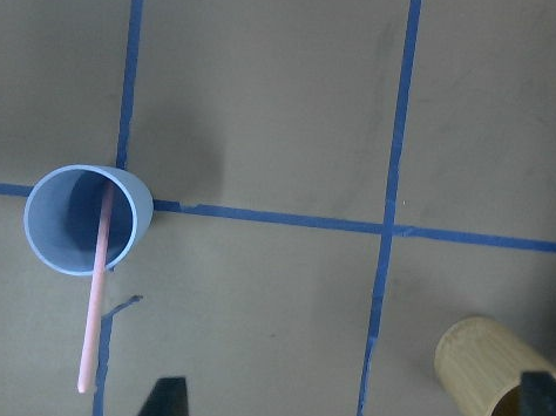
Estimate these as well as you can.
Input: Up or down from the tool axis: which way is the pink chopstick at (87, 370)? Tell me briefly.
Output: It's down in the gripper's frame.
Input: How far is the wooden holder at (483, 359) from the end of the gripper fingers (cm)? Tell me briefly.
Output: Something like 30.9 cm.
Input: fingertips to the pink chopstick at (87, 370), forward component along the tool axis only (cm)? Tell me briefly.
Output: 21.4 cm ahead.
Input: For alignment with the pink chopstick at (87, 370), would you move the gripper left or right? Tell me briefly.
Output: Left!
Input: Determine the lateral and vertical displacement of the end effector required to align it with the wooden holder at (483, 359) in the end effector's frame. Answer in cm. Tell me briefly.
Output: Move 12.5 cm right and 10.6 cm down.
